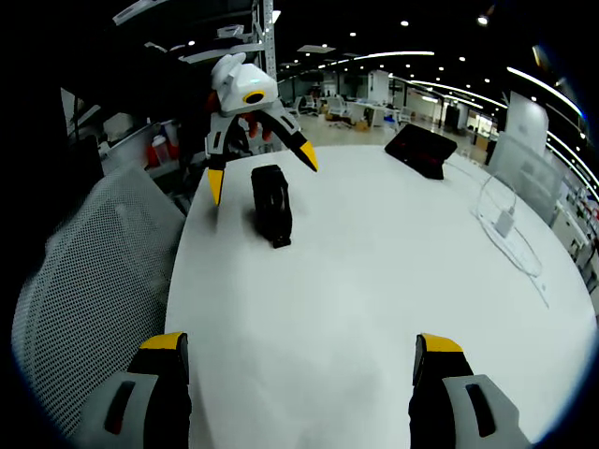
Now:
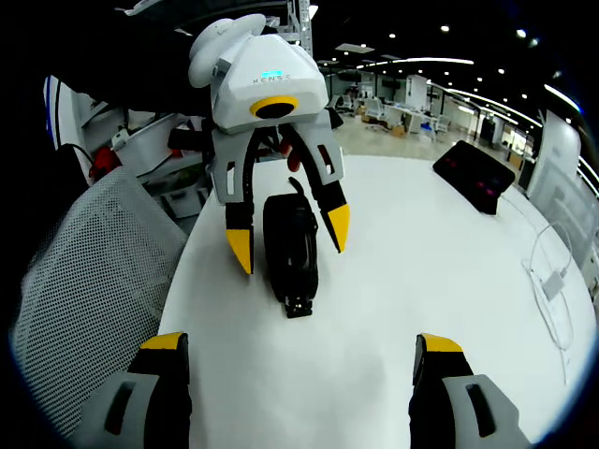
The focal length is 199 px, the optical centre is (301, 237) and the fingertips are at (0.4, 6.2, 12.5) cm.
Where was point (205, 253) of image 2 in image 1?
[199, 227]
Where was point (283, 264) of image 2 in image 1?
[266, 204]
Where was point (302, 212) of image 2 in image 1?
[277, 173]
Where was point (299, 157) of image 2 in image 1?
[270, 129]
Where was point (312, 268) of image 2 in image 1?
[287, 211]
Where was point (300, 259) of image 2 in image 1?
[279, 201]
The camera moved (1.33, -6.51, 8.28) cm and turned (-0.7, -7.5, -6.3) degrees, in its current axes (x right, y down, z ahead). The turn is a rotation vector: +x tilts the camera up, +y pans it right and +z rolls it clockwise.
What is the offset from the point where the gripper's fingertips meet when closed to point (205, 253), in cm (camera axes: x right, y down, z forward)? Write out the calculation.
Same point in image 1: (199, 227)
Lens distortion: too large to triangulate
Depth: about 25.3 cm
Right of the camera: about -13.4 cm
Down from the camera: about 2.2 cm
From the fingertips = (right, down, depth) - fingertips = (-13.4, 2.2, 25.3) - (0.4, 6.2, 12.5) = (-13.8, -4.0, 12.8) cm
Between the fingers? no
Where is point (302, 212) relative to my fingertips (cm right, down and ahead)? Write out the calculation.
Same point in image 1: (277, 173)
Lens distortion: too large to triangulate
Depth: about 16.9 cm
Right of the camera = (x - centre x) * depth / focal length = (302 - 301) * 16.9 / 199 = 0.1 cm
Down from the camera = (y - centre y) * depth / focal length = (212 - 237) * 16.9 / 199 = -2.1 cm
From the fingertips = (right, down, depth) - fingertips = (0.1, -2.1, 16.9) - (0.4, 6.2, 12.5) = (-0.3, -8.3, 4.4) cm
Between the fingers? no
